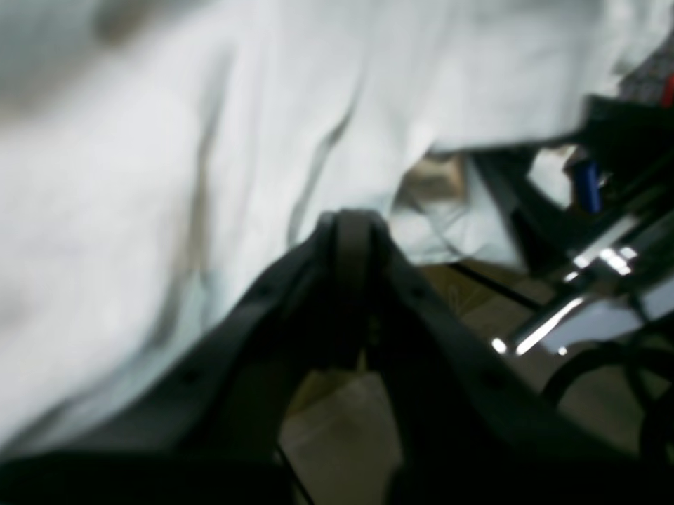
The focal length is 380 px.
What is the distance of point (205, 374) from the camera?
65 mm

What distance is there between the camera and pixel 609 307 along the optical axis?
0.176 meters

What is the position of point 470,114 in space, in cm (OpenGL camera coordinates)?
(6.2, 6.4, -17.7)

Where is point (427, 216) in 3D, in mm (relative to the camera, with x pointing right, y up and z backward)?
(52, 21, -218)

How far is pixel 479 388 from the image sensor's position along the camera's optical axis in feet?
0.202

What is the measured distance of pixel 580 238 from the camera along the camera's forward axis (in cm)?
18.0

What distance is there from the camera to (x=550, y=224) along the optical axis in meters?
0.187

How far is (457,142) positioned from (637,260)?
97mm

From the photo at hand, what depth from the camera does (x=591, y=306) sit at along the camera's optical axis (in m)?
0.179

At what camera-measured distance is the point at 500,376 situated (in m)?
0.063

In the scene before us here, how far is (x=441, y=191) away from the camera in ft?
0.689

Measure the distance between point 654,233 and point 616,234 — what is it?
1.4cm

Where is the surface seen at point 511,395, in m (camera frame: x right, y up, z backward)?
(0.028, -0.023, -0.060)

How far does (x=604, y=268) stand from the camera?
176 millimetres
